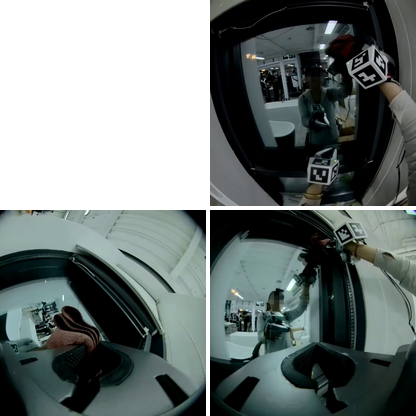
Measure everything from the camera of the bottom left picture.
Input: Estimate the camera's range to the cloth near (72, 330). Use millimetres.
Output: 92 mm, roughly.
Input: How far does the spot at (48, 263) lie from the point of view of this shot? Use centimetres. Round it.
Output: 24 cm from the camera.
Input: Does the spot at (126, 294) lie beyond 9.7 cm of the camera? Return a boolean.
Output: True
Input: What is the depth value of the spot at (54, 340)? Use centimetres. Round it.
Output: Somewhere near 7 cm.
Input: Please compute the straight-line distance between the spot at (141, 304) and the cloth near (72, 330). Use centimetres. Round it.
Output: Estimated: 22 cm.
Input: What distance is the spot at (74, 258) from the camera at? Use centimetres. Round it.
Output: The spot at (74, 258) sits about 32 cm away.
